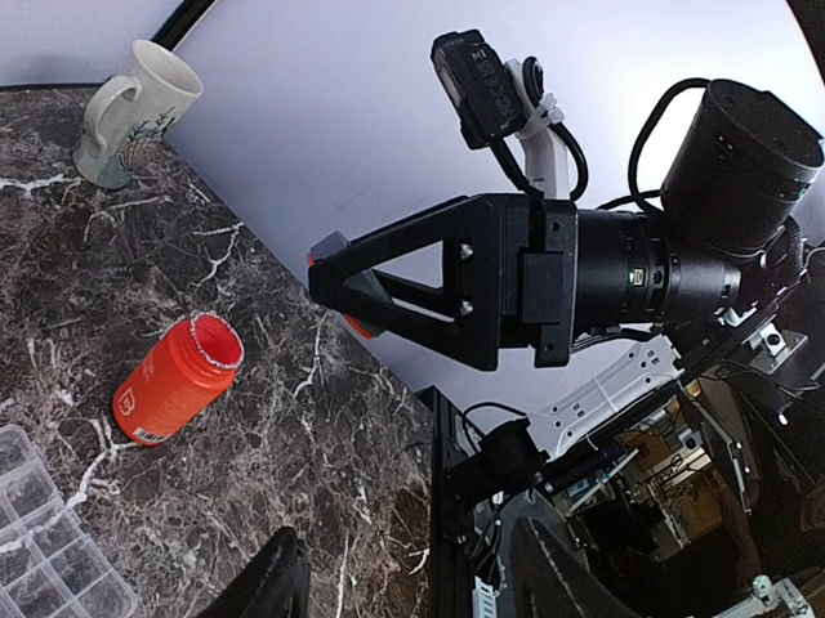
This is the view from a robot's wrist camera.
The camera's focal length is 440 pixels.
How much more must the gripper move forward for its fingers to be level with the orange bottle?
About 5.6 in
How far in front of the tool tip does the decorated mug sit along the gripper's pointing direction, ignoring sideways offset?
About 12.2 in
how far is the orange bottle off the gripper centerline, left or right?
4.9 in to the left
How far must the arm move sideways so the gripper is aligned with the decorated mug?
9.9 in to the left
need the TCP aimed at the decorated mug, camera frame up or down?
Up
